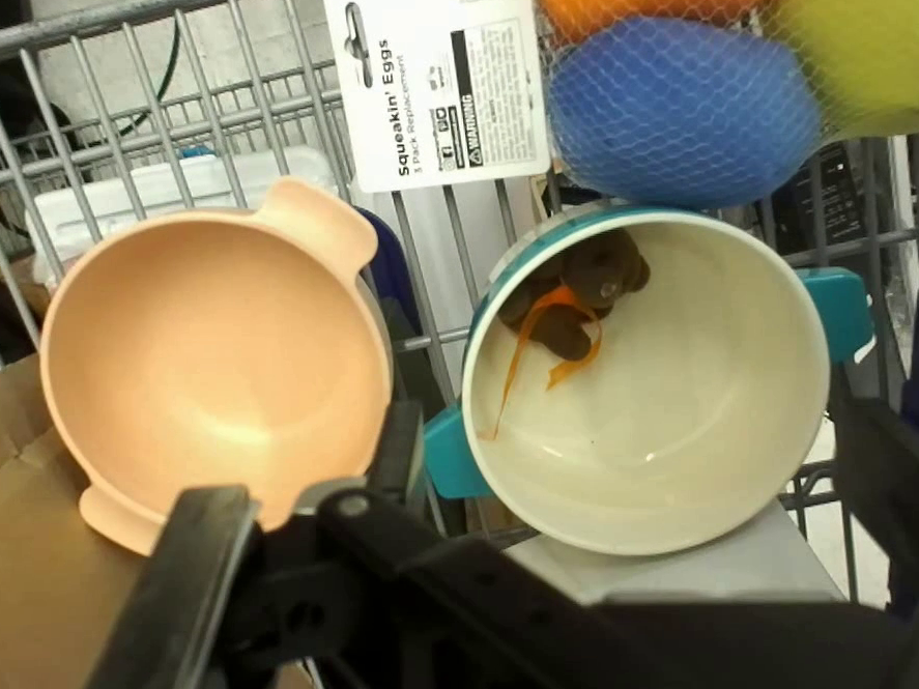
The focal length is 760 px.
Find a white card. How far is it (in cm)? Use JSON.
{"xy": [436, 50], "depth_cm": 25.9}
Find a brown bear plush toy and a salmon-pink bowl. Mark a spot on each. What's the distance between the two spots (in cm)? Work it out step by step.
Brown bear plush toy: pixel (602, 267), depth ≈ 27.7 cm
Salmon-pink bowl: pixel (214, 350), depth ≈ 30.8 cm
Difference in the image plane ≈ 15.6 cm
Depth difference = 30.8 - 27.7 = 3.1 cm
Distance = √(difference in the image plane² + depth difference²) = √(15.6² + 3.1²) = 15.9 cm
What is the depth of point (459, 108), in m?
0.263
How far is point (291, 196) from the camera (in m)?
0.245
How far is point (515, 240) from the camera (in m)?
0.306
